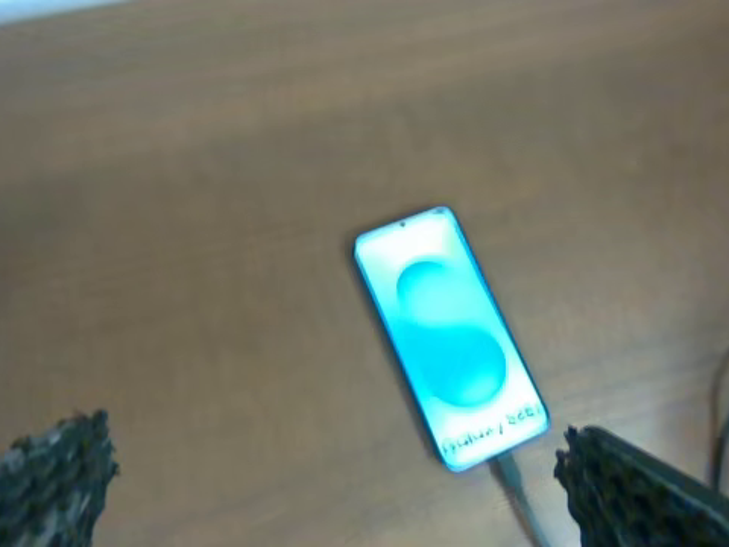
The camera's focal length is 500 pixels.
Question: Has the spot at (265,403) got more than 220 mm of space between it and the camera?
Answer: Yes

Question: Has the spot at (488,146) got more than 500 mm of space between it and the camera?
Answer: No

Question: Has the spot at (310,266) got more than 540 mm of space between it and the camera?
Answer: No

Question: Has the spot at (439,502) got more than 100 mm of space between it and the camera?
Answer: Yes

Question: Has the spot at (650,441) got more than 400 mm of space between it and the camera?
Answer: No

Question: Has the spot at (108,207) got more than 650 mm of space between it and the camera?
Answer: No

